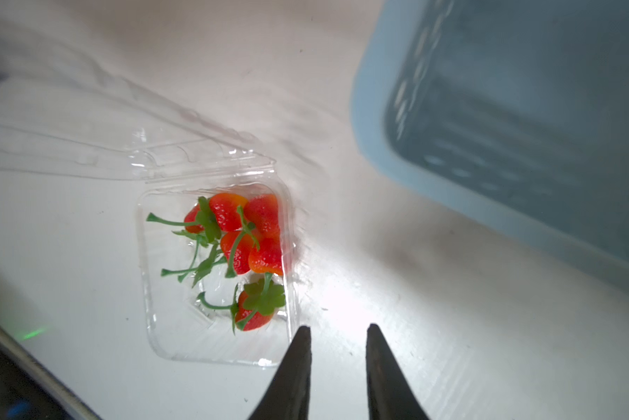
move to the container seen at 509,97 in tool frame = Right 10 cm, up 8 cm, forward 8 cm.
